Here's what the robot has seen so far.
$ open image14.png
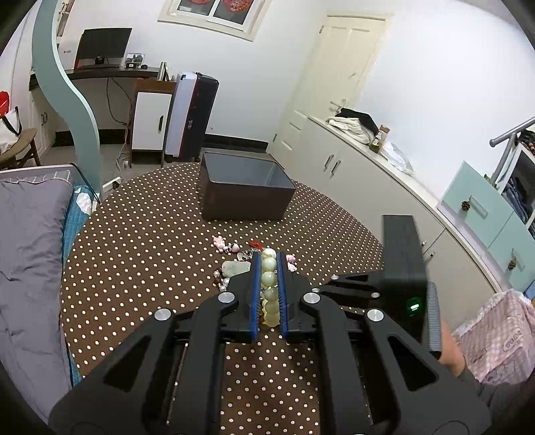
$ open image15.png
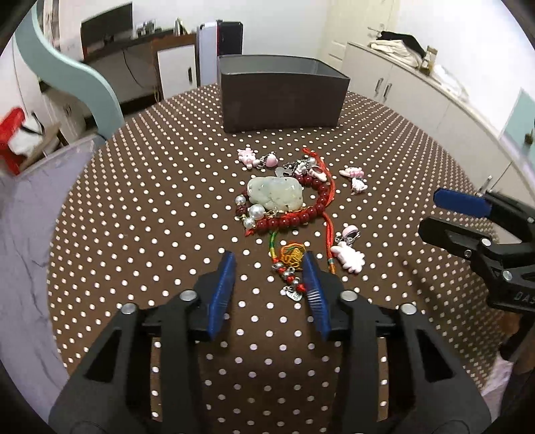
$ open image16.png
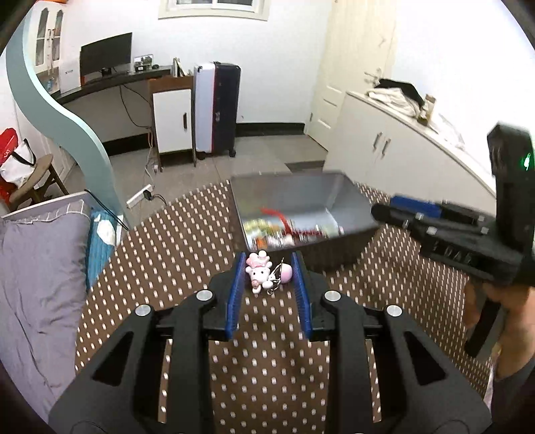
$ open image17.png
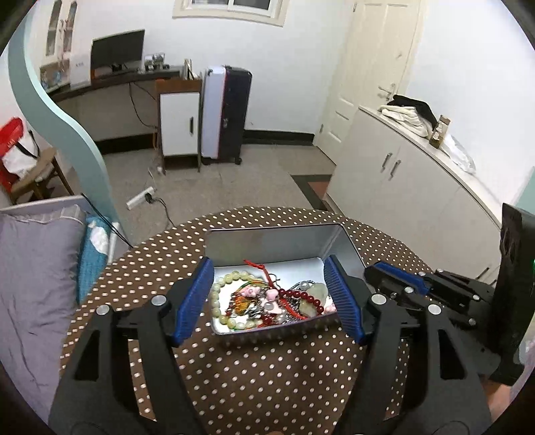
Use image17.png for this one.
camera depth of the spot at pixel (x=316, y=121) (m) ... 2.24
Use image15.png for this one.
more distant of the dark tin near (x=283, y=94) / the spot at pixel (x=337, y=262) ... dark tin near (x=283, y=94)
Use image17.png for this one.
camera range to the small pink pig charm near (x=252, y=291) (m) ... 0.19
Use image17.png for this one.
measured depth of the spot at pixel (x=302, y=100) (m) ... 2.01
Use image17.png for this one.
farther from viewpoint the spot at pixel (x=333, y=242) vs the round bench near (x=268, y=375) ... spot at pixel (x=333, y=242)
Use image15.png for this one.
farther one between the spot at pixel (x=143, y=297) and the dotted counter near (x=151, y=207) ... dotted counter near (x=151, y=207)
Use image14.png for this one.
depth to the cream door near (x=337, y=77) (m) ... 1.63
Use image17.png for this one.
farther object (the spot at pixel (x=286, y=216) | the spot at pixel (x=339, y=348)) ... spot at pixel (x=286, y=216)
